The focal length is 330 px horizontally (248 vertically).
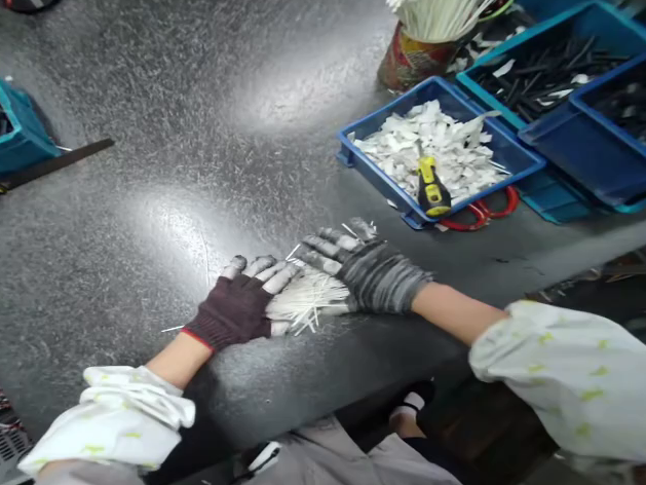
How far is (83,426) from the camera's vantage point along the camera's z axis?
216 millimetres

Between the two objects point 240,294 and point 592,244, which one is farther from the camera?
point 592,244

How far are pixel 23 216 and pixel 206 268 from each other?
31.9cm

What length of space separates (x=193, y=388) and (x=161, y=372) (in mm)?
123

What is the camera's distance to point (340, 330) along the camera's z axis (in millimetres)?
446

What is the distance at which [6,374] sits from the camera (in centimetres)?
36.3

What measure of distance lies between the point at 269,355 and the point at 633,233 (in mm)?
541

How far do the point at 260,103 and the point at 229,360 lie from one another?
0.507m

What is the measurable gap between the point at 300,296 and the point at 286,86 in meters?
0.421

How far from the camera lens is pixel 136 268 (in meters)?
0.433

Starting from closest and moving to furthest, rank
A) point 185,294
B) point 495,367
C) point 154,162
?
point 495,367 < point 185,294 < point 154,162

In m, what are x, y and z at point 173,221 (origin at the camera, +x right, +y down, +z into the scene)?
(-0.225, -0.043, 0.462)

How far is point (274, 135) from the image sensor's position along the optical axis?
51.5 cm

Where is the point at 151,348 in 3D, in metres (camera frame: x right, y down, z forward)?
(-0.244, 0.199, 0.404)

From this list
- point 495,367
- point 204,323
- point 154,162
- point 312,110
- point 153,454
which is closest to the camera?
point 153,454

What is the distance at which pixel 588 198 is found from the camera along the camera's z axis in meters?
0.462

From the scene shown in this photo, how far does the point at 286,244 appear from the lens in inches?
18.40

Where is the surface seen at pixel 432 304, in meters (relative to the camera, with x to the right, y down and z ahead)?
(0.114, 0.092, 0.385)

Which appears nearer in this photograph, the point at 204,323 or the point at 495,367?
the point at 495,367

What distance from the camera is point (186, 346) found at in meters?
0.341

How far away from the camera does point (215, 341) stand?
360mm

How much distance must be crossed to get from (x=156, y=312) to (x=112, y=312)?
0.227 ft

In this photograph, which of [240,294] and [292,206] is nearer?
[240,294]
